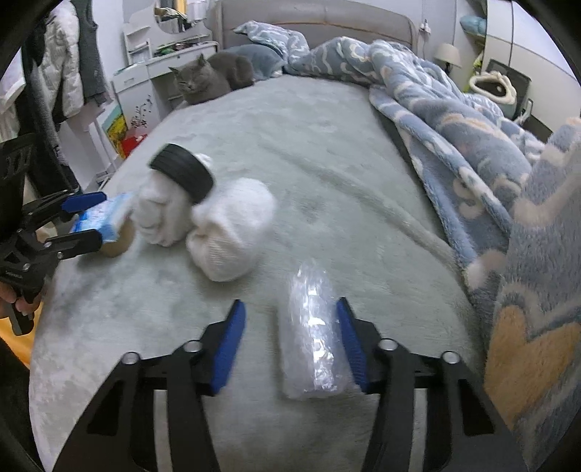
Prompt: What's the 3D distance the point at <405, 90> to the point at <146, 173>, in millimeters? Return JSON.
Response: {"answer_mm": 463}

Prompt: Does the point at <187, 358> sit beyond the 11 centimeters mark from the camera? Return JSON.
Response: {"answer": false}

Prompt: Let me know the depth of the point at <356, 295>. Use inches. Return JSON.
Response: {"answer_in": 5}

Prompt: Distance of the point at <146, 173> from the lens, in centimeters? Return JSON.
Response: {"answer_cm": 25}

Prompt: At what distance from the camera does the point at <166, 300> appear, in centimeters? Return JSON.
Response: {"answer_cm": 13}

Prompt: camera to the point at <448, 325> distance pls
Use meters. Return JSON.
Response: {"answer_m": 0.11}

